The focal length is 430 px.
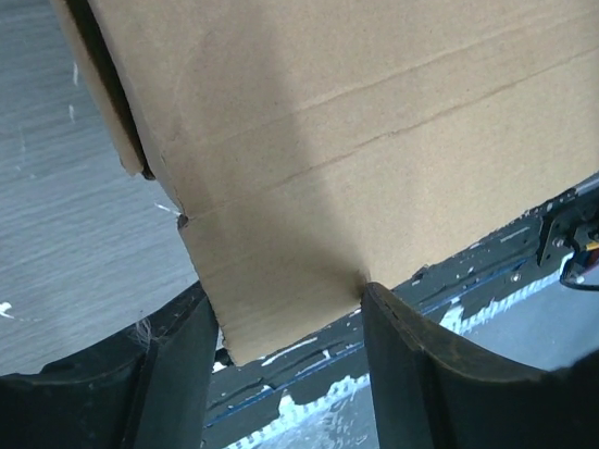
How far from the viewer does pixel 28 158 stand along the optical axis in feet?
0.62

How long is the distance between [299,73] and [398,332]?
72 millimetres

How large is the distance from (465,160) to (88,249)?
0.19 m

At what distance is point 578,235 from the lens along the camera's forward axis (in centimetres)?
45.1

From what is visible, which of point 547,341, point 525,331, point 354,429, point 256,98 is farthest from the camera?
point 547,341

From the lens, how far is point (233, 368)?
0.32 meters

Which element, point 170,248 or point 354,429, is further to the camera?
point 354,429

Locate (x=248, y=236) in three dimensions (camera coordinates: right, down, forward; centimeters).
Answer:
(-1.5, 0.3, 12.4)

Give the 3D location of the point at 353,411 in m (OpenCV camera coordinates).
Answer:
(0.055, 0.191, 0.430)

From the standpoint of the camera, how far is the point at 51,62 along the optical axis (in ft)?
0.58

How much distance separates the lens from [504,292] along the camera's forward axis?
456 millimetres

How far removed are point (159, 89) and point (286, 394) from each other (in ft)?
1.04

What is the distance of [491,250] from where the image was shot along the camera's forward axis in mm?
409

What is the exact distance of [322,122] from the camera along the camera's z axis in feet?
0.41

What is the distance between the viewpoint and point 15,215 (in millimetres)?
198

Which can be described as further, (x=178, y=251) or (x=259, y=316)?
(x=178, y=251)

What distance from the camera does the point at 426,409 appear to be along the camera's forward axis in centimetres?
7.5

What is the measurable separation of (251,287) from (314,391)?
0.937 ft

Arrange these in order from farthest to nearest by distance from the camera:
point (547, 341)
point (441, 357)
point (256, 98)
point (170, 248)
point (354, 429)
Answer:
point (547, 341)
point (354, 429)
point (170, 248)
point (256, 98)
point (441, 357)

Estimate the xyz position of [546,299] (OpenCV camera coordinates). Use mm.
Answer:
(300, 91, 515)

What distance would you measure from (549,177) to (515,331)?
40.1cm

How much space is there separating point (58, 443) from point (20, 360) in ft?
0.75
